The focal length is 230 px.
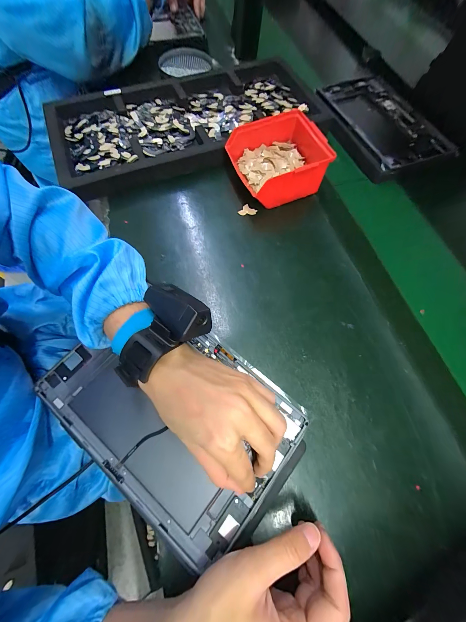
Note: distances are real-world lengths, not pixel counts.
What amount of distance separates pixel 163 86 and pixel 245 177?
0.269 meters

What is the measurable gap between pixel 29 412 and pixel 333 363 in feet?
1.226

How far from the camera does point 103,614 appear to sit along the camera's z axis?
0.670 ft

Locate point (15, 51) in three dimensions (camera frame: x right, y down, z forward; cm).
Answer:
(-39.9, -47.6, 41.9)

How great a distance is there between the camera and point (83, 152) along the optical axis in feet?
1.288

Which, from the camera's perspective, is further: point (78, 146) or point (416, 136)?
point (416, 136)

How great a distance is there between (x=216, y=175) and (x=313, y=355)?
1.072 ft

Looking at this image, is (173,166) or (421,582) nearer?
(421,582)

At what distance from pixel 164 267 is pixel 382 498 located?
39.0 centimetres

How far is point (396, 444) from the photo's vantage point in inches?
10.32

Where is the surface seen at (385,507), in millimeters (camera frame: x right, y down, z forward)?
(163, 211, 245)

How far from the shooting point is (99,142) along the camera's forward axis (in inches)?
15.69

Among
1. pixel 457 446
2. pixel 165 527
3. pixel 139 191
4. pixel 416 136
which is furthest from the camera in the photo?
pixel 416 136

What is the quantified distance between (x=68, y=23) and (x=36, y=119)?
0.224 m

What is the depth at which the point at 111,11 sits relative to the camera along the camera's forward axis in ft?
1.388

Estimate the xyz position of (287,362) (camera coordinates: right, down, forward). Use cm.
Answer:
(7.1, 6.7, 29.8)

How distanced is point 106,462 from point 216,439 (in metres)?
0.143

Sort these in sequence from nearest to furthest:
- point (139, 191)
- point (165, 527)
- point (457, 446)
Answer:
point (165, 527), point (457, 446), point (139, 191)

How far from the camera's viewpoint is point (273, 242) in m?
0.361

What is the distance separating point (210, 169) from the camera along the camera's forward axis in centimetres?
38.3

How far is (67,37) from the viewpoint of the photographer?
1.344 feet

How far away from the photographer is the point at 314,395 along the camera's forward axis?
0.283 metres

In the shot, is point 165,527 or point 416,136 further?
point 416,136
